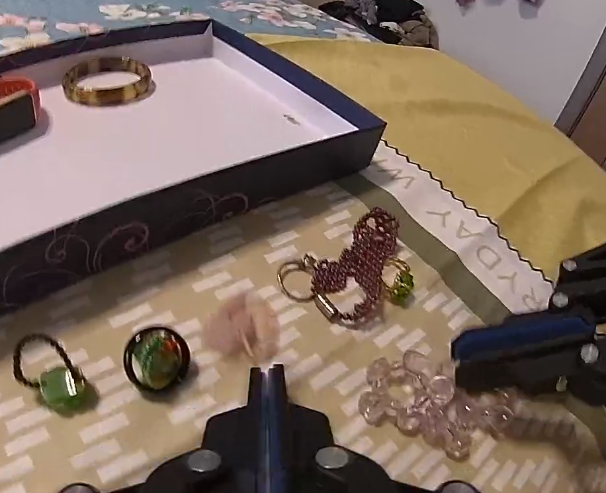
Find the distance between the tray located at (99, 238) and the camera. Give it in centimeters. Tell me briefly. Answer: Estimated at 13.1 centimeters.
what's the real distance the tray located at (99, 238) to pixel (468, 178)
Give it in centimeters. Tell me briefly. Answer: Roughly 24.3 centimeters.
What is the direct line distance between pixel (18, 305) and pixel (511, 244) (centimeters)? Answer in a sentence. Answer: My estimate is 26.1 centimeters.
